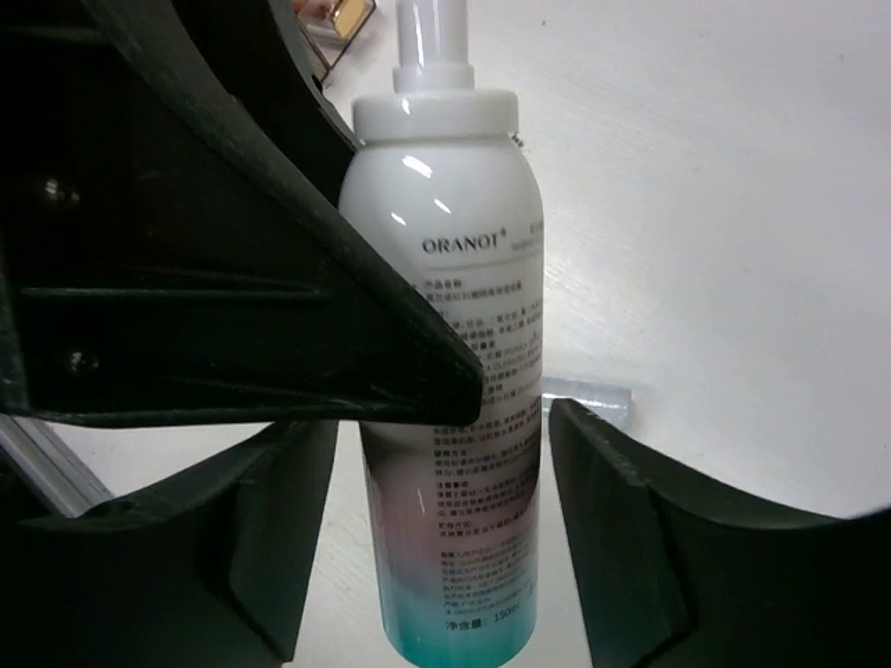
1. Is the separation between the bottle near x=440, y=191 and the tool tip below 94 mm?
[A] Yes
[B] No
A
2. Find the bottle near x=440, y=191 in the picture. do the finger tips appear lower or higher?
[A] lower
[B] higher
A
